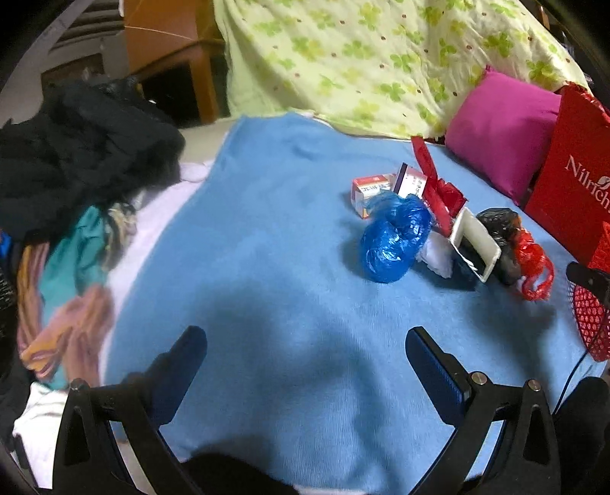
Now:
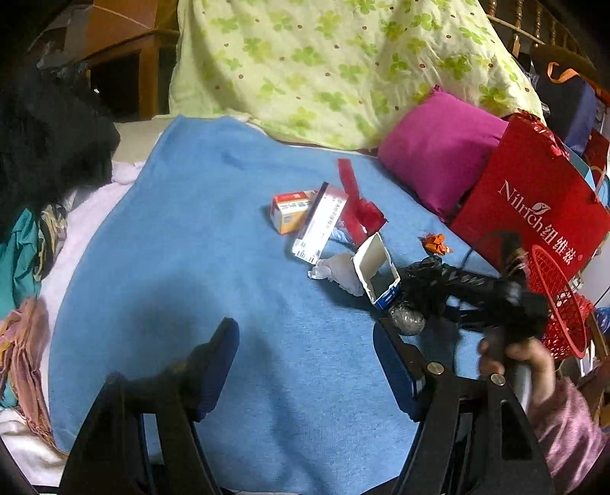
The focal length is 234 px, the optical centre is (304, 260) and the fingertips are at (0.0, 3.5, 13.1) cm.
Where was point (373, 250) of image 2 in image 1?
[467, 224]
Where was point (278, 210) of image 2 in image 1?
[359, 193]
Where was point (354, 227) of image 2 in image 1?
[437, 207]
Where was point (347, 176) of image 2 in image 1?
[423, 157]
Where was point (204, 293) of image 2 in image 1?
[287, 277]
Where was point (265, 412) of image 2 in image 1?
[349, 399]
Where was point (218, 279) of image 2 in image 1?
[302, 263]
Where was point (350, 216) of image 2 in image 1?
[431, 197]
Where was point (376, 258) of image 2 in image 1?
[471, 232]
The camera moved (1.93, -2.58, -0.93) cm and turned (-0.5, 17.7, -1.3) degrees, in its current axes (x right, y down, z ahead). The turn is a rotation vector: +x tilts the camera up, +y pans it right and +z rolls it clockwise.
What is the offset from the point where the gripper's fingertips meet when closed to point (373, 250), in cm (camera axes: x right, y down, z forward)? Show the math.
Match in image 1: (467, 224)
Lens distortion: too large to triangulate
Depth by eye ≈ 25.3 cm
Right of the camera ≈ 7.7 cm
Down from the camera ≈ -1.1 cm
Offset = (right, down, depth) − fingertips = (7.7, -1.1, 25.3) − (0.0, 3.5, 13.1) = (7.7, -4.6, 12.2) cm
Between the fingers? no
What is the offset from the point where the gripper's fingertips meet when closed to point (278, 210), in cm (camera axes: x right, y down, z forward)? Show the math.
Match in image 1: (359, 193)
Lens distortion: too large to triangulate
Depth by eye ≈ 34.9 cm
Right of the camera ≈ -4.0 cm
Down from the camera ≈ -7.6 cm
Offset = (right, down, depth) − fingertips = (-4.0, -7.6, 34.9) − (0.0, 3.5, 13.1) = (-4.0, -11.1, 21.8) cm
Between the fingers? no
